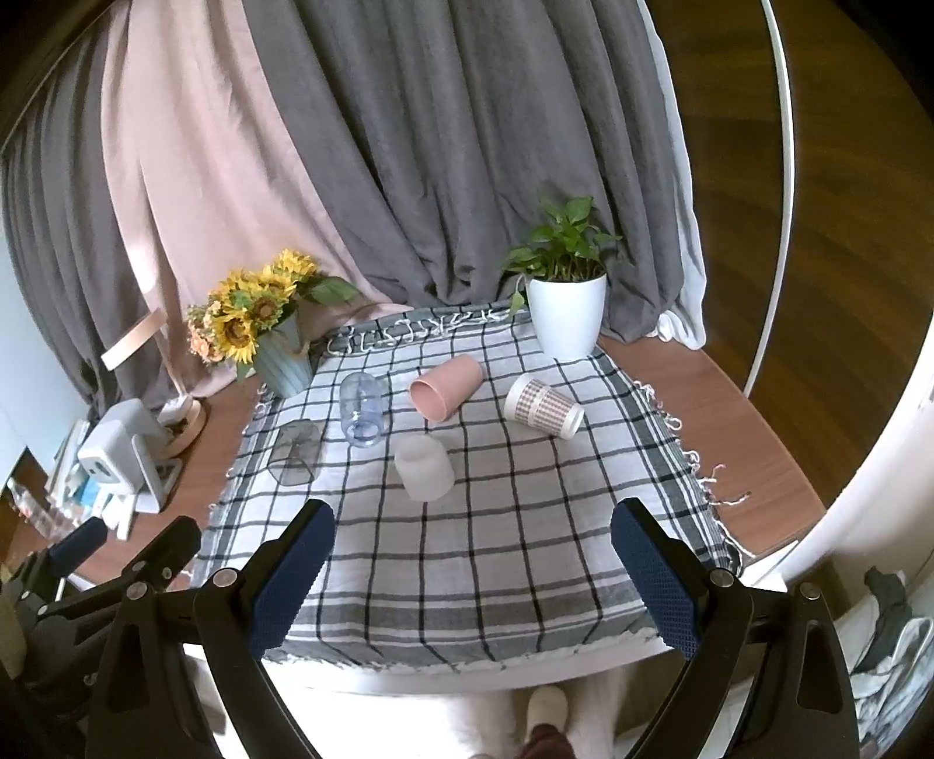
From where the picture was taken, the checked cloth is about 354mm away.
The width of the frosted white cup @ <423, 465> is 62mm.
The breadth of the pink cup @ <442, 388> is about 68mm.
Of the pink cup @ <442, 388> and the sunflower pot @ <280, 362>, nearest the camera position is the pink cup.
